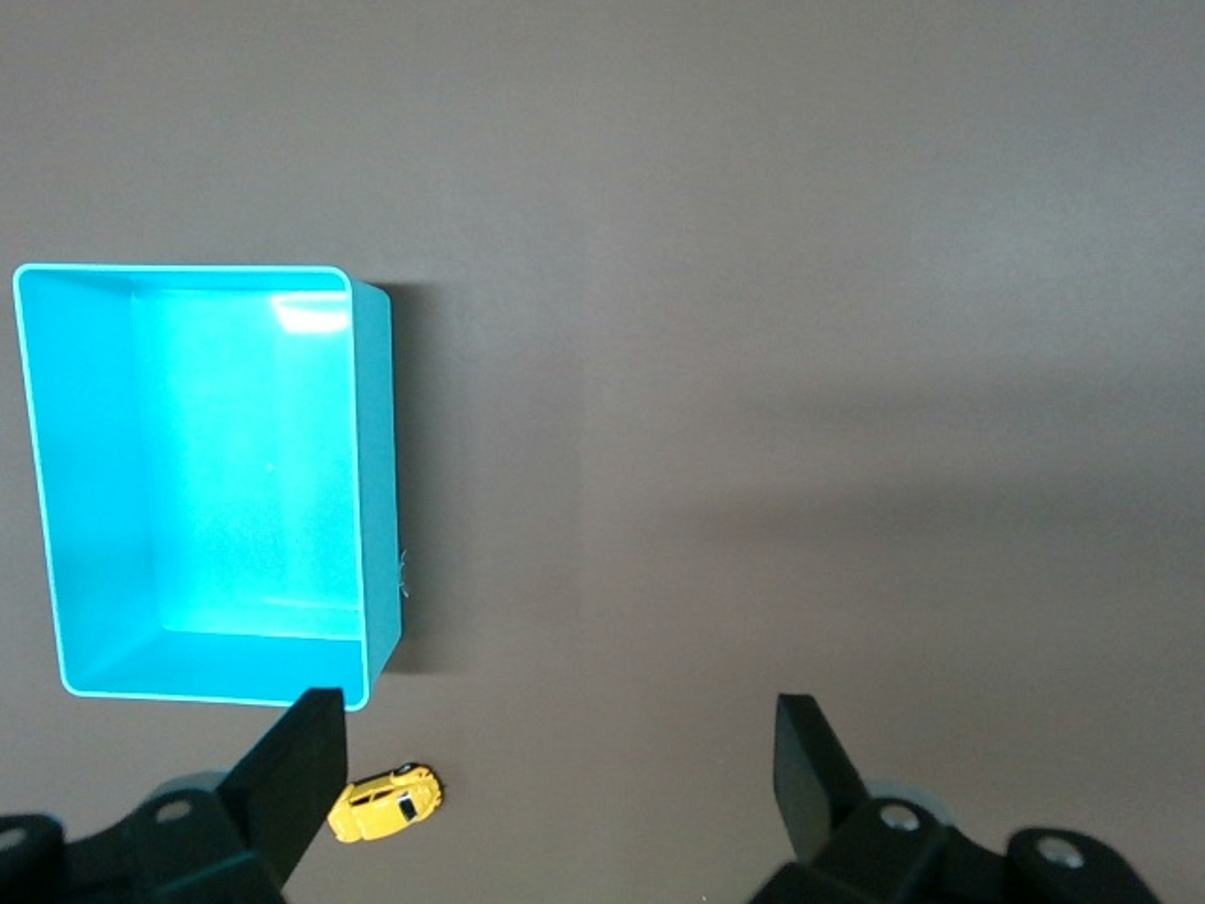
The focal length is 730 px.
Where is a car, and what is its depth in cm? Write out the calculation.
Location: (383, 805)
Edges: (331, 823), (441, 784)
Size in the image = √((441 − 331)² + (823 − 784)²) = 117 px
Physical size ≈ 10.7 cm
Distance from the camera = focal length × physical size / size in the image = 730 × 10.7 / 117 = 66.8 cm
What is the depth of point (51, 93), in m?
0.575
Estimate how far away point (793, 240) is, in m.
0.560
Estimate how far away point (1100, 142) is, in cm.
53.5
